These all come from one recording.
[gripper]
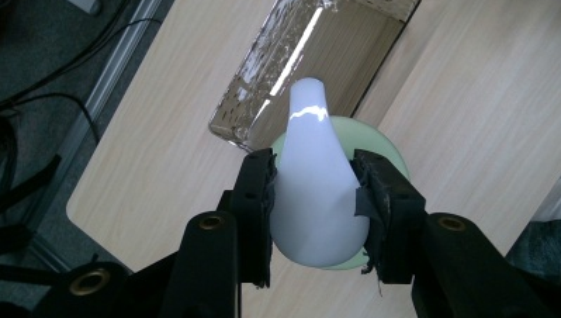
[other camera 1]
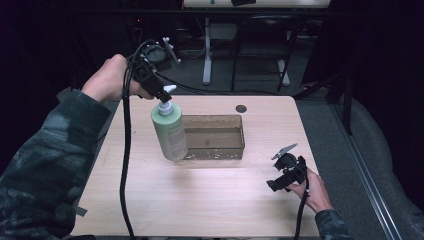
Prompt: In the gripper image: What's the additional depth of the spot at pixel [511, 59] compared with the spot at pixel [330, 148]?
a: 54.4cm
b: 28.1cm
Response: b

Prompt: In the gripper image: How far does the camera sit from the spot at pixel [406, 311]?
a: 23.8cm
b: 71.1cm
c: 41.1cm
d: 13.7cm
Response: c

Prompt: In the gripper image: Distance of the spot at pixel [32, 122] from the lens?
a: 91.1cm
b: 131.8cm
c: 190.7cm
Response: b

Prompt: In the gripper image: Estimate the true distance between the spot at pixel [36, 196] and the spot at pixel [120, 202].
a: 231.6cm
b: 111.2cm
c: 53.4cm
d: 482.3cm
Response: b

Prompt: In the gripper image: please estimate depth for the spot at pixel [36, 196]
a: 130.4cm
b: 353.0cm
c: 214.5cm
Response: a

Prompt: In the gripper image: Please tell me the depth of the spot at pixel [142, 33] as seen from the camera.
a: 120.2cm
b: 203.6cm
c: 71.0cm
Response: a

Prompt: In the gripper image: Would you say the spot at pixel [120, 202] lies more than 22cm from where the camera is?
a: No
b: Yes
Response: b

